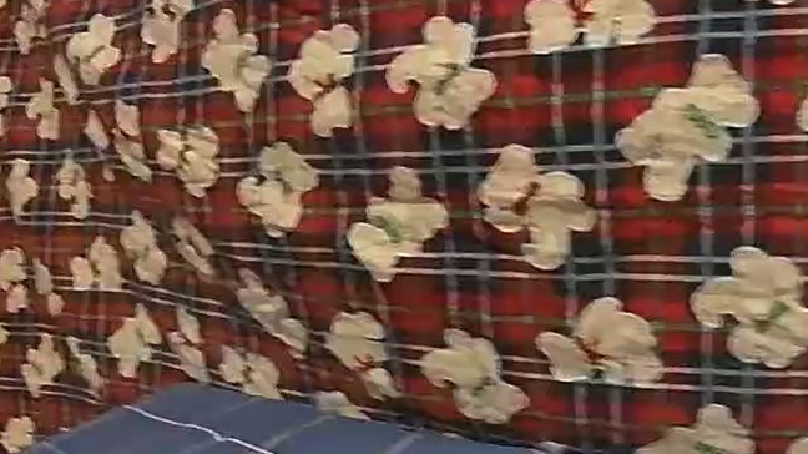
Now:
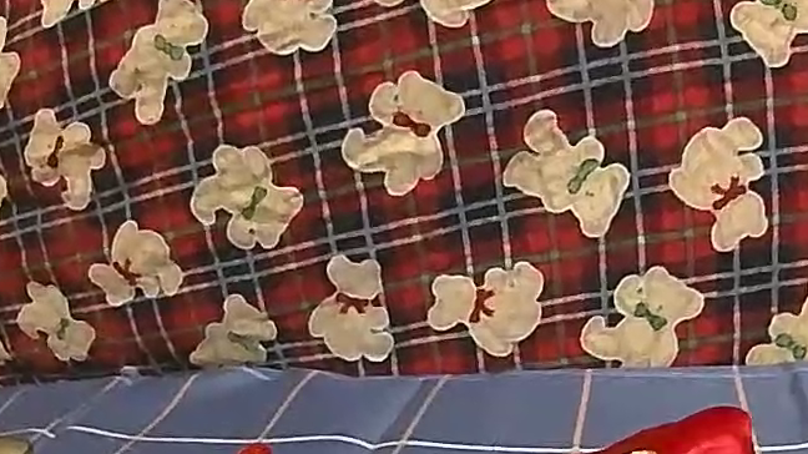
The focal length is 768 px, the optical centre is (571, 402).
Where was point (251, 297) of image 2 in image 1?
[736, 411]
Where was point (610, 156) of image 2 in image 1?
out of view
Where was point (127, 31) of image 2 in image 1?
[649, 88]
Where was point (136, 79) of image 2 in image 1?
[654, 145]
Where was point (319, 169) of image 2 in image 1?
out of view
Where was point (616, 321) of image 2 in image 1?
out of view
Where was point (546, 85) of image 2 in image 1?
out of view
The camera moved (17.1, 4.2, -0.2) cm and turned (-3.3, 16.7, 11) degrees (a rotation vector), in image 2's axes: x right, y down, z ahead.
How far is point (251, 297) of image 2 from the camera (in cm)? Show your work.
Same point in image 1: (736, 411)
Lens distortion: too large to triangulate
Estimated depth: about 46.9 cm
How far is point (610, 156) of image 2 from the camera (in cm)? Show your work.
Same point in image 1: out of view, so can't triangulate
Estimated depth: about 43.1 cm
